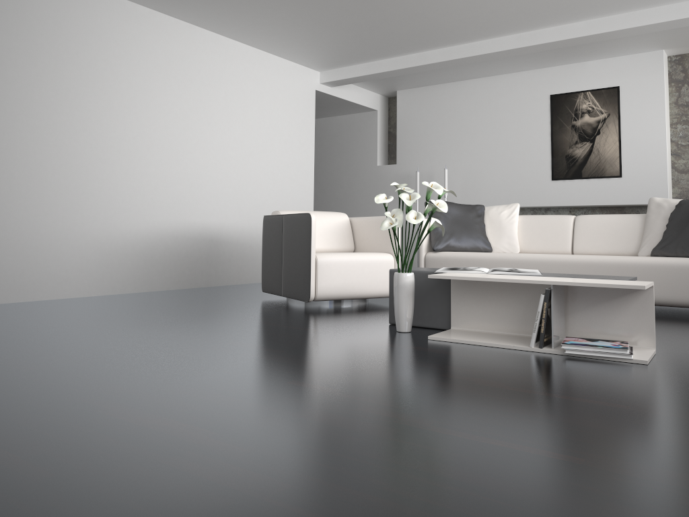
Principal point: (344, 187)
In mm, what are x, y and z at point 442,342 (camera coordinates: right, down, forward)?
(470, 743, 2842)

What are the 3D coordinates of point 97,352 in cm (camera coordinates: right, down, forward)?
(-105, 70, 251)

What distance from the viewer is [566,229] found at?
493 centimetres

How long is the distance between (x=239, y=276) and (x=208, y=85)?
1.93m

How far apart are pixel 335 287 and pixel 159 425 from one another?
101 inches

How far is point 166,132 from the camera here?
5370 mm

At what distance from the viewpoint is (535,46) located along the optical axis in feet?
18.8

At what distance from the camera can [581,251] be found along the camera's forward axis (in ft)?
15.8

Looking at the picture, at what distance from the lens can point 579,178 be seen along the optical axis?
6.65 meters

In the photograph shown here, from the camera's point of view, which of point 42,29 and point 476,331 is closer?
point 476,331

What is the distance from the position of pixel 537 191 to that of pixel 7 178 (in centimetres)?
538

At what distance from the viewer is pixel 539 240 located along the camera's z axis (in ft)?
16.4

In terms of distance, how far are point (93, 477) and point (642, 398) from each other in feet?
5.25

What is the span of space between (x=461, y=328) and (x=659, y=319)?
1520mm

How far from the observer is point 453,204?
204 inches

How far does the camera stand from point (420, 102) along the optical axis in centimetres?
792

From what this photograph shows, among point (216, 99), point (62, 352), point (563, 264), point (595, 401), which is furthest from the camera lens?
point (216, 99)

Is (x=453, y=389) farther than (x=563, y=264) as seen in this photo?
No

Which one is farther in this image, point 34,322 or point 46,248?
point 46,248

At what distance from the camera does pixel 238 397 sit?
1837mm

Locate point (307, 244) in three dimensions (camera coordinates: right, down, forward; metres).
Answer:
(-0.25, 0.39, 4.06)

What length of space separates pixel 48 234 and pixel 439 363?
3361 millimetres

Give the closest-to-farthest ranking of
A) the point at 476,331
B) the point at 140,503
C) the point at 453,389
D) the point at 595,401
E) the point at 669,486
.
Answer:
the point at 140,503 → the point at 669,486 → the point at 595,401 → the point at 453,389 → the point at 476,331
